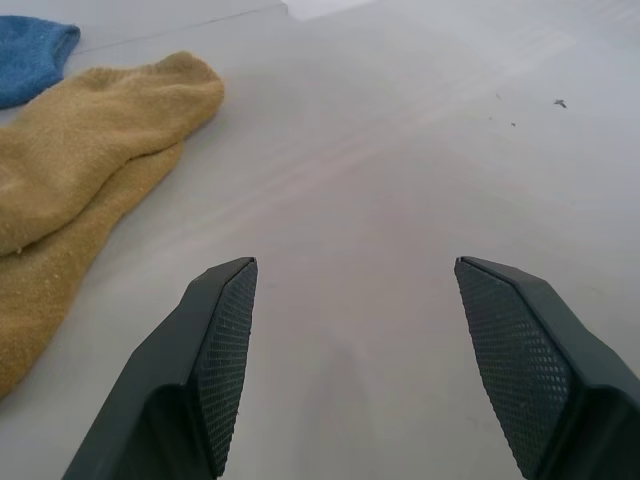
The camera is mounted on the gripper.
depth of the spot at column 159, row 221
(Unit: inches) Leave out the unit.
6.9

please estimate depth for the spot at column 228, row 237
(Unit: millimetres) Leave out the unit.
171

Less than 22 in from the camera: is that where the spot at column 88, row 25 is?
yes

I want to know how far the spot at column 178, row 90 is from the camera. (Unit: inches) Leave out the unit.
8.5

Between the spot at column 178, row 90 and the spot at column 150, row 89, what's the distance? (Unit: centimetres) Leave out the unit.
1.4

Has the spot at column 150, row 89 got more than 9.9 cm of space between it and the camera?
yes

